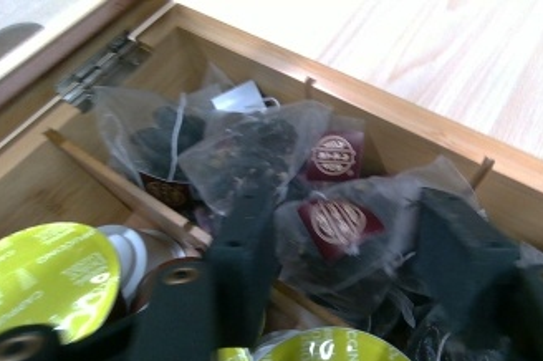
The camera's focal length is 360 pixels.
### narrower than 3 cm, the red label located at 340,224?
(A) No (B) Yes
(B)

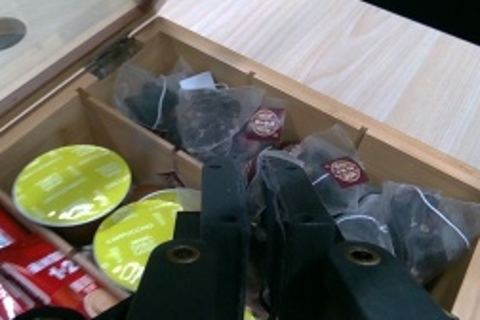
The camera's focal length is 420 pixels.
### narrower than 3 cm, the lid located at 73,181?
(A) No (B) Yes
(A)

